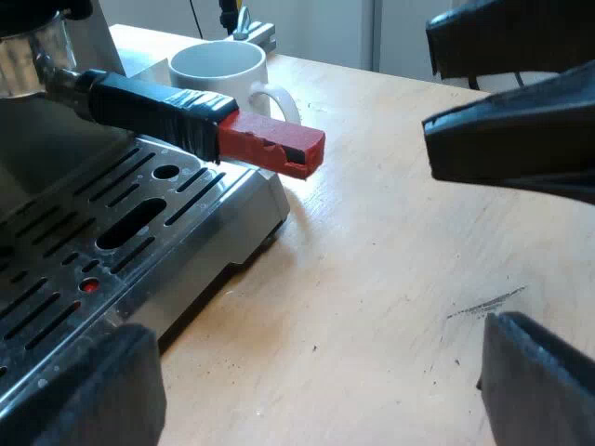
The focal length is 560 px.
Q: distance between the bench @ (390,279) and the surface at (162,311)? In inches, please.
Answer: 6.2
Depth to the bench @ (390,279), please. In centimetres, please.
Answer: 39.2
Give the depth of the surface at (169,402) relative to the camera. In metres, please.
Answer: 0.321
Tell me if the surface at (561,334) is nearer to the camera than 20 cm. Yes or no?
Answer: No.
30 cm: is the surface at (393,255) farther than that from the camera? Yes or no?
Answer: Yes.
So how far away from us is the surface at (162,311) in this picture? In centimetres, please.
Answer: 32.5
